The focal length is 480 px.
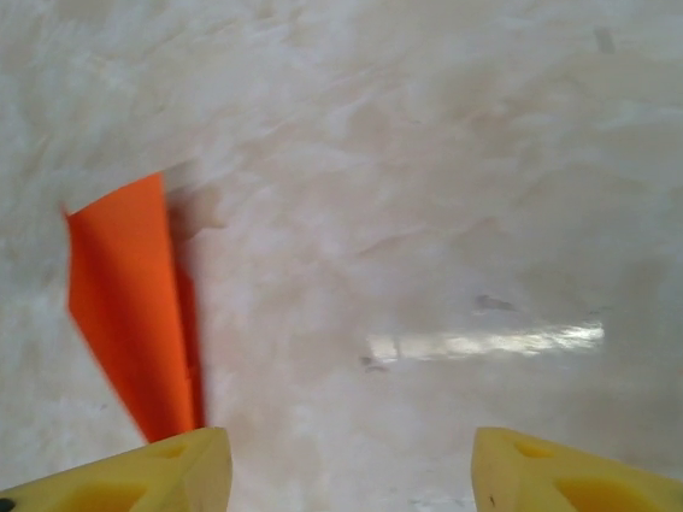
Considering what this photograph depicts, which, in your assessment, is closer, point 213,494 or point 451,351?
point 213,494

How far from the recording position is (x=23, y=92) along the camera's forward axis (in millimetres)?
383

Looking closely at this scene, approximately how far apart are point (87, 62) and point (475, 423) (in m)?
0.346

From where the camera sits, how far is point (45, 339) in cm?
31.6

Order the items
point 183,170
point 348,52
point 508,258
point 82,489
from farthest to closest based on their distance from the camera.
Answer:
point 183,170
point 348,52
point 508,258
point 82,489

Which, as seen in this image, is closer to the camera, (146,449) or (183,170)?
(146,449)

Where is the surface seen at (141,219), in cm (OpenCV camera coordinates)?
(-10.1, -1.8, 24.0)

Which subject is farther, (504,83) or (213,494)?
(504,83)

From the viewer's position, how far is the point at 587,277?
6.01 inches

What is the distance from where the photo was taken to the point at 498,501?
3.02 inches

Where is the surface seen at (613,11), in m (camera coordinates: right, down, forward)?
(0.093, -0.084, 0.161)

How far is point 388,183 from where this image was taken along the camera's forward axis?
19.7cm

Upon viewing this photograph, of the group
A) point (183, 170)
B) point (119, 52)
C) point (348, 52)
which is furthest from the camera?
point (119, 52)

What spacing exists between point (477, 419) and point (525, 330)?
36mm

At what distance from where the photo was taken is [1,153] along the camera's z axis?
38.8 cm

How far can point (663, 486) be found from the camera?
64 millimetres

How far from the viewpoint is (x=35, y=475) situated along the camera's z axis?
301mm

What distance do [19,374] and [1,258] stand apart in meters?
0.096

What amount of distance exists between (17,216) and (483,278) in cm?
35.3

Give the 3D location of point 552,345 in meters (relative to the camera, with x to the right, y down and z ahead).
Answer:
(0.070, 0.030, 0.155)

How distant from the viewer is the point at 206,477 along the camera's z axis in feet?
0.260

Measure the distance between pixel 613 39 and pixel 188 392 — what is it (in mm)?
226

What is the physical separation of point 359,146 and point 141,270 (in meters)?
0.126
